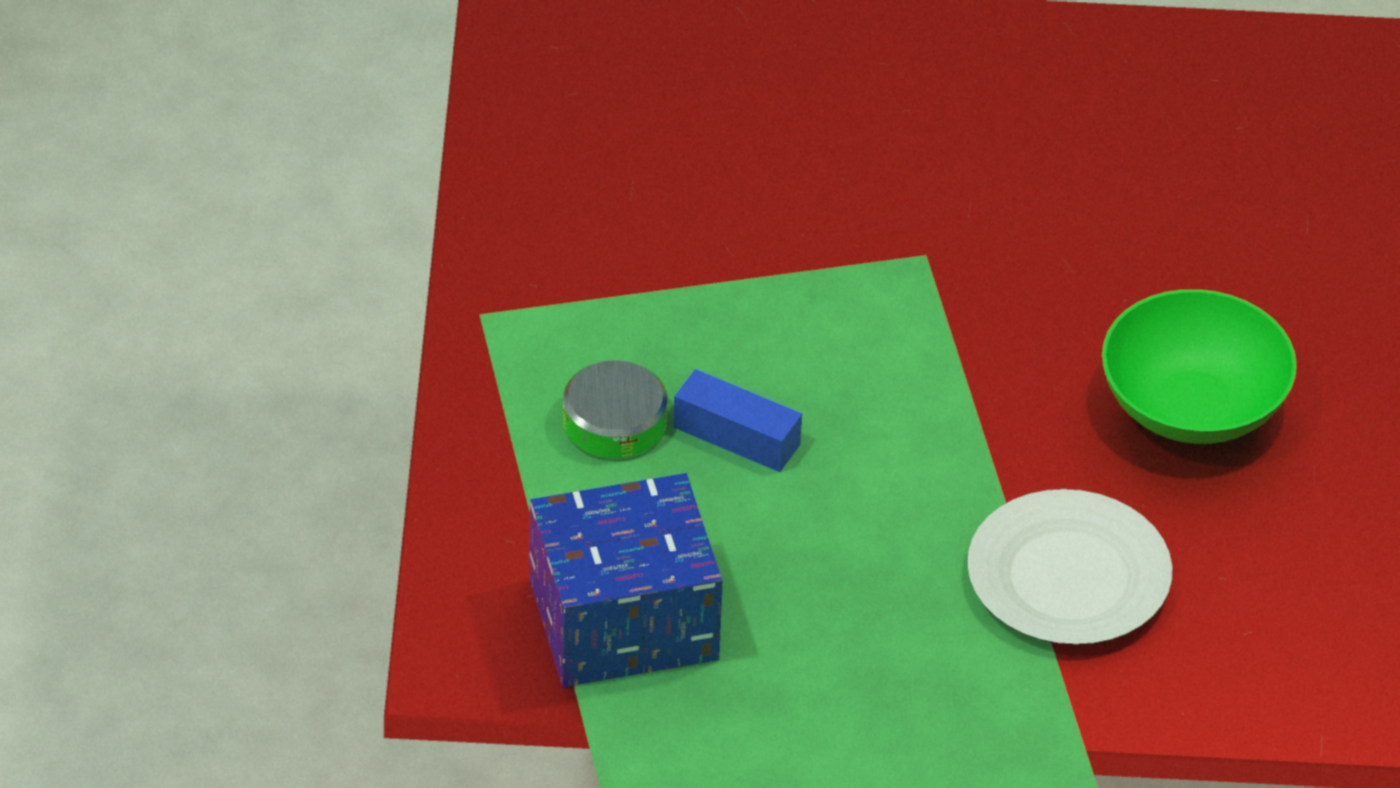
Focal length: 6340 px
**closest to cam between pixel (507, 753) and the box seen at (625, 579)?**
The box seen at (625, 579)

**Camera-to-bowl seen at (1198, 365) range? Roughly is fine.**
17 feet

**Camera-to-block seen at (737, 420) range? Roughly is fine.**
17 feet

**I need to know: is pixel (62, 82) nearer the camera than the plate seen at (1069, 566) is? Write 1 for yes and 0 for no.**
0

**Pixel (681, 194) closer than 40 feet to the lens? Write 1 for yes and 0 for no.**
1

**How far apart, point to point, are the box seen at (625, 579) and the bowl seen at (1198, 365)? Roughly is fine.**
2 feet

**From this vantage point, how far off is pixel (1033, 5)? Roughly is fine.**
18 feet

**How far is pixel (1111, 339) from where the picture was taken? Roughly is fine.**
17 feet

